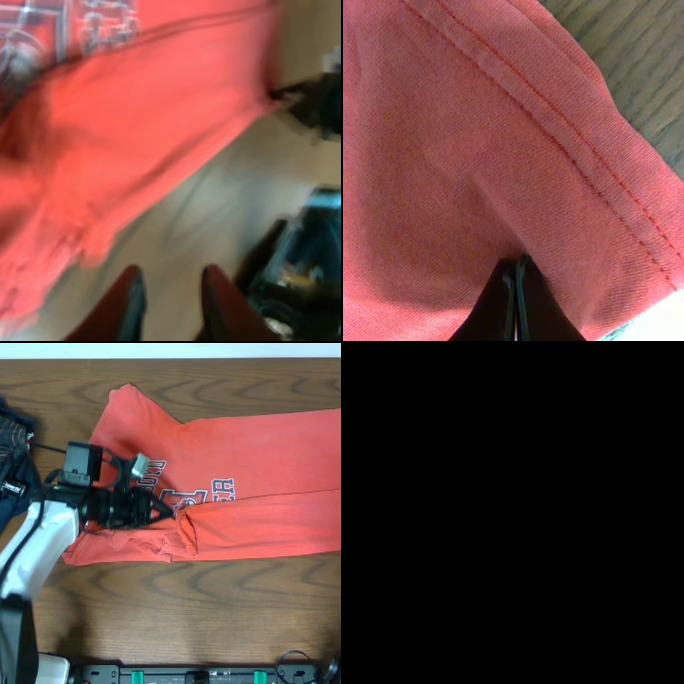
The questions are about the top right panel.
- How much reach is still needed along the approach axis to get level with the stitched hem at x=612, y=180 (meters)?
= 0.006
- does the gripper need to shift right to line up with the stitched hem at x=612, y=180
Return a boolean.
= true
